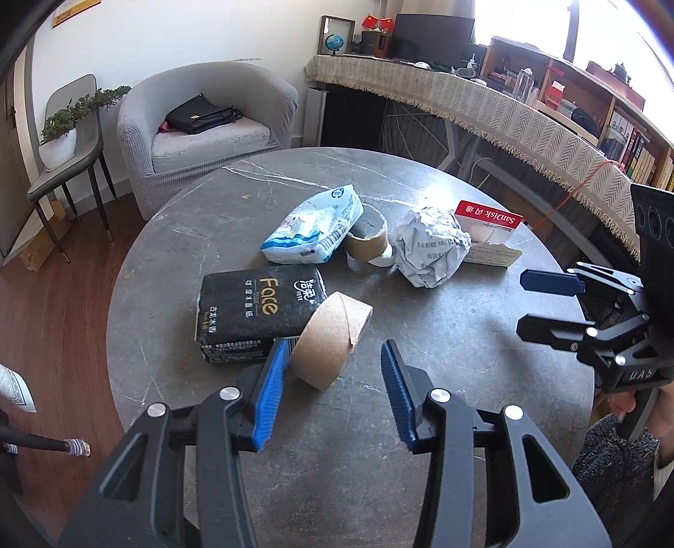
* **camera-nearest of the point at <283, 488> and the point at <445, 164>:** The point at <283, 488>
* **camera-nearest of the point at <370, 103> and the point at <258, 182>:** The point at <258, 182>
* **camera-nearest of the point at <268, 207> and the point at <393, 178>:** The point at <268, 207>
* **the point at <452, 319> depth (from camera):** 18 cm
